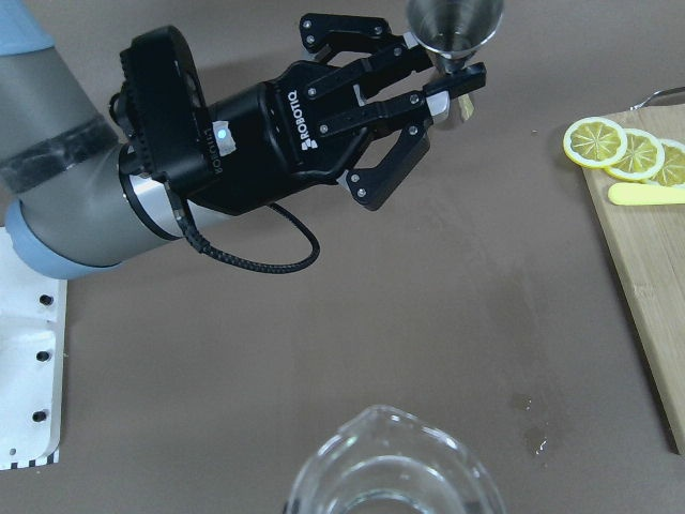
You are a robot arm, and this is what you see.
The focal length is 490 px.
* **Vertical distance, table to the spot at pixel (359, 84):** 232 mm
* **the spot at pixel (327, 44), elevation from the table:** 228 mm
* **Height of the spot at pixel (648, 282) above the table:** 17 mm
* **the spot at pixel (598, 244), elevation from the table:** 0 mm
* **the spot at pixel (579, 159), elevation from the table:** 23 mm
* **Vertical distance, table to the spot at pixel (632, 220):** 18 mm
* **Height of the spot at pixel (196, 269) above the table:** 0 mm
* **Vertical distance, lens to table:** 489 mm
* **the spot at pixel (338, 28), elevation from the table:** 238 mm
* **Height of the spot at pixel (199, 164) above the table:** 266 mm
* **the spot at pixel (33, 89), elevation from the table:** 274 mm
